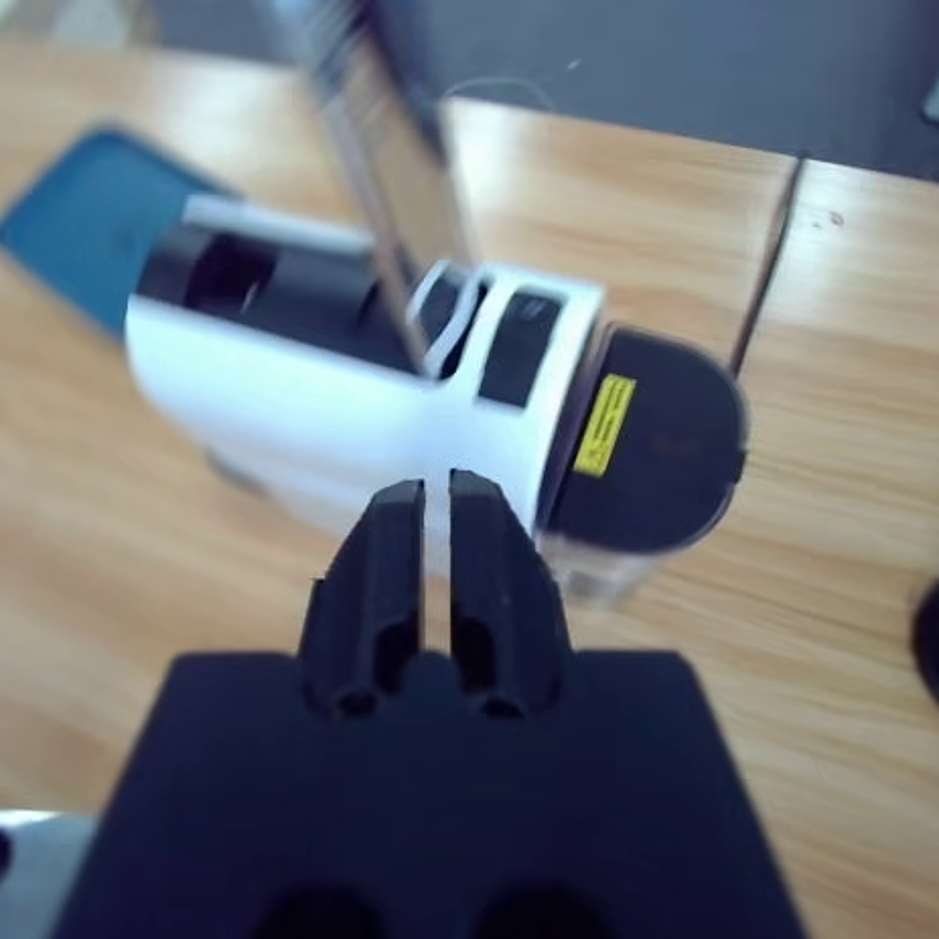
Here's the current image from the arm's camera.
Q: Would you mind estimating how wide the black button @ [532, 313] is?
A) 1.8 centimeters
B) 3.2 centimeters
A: A
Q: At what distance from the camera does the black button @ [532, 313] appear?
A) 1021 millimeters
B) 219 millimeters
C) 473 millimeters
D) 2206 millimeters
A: B
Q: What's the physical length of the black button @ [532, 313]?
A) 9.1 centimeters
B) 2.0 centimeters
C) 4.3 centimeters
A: C
